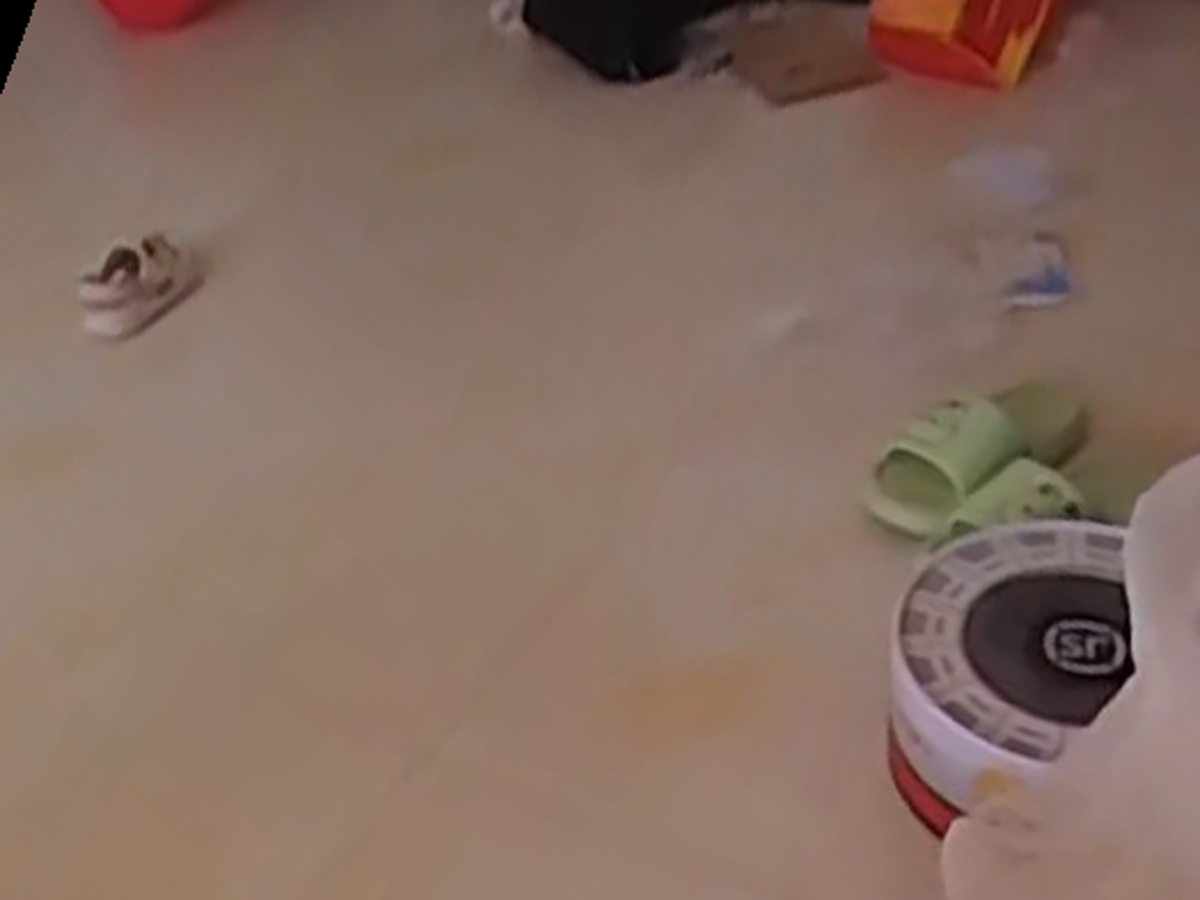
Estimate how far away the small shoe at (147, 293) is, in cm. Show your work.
Opposite edges: (82, 327), (189, 250)
True size parallel to the image plane ~ 15.6 cm
Size in the image = sqrt((189 - 82)**2 + (327 - 250)**2) = 132 px
Focal length ~ 1600 px
Distance from the camera = focal length * true size / size in the image = 1600 * 15.6 / 132 = 189.1 cm
